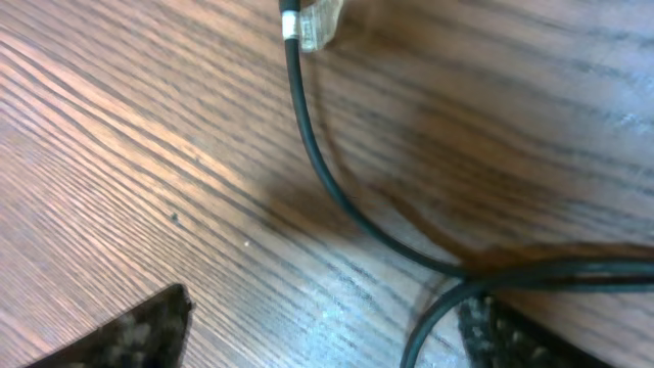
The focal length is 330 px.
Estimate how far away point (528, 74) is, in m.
0.080
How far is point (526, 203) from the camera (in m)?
0.086
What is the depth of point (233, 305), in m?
0.131
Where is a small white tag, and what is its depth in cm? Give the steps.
Position in the image: (312, 24)
Opposite edges: (299, 26), (336, 26)
Size in pixels = 336 - 299 = 37 px
True size ~ 1.1 cm
Depth = focal length * true size / size in pixels = 330 * 1.1 / 37 = 9.8 cm
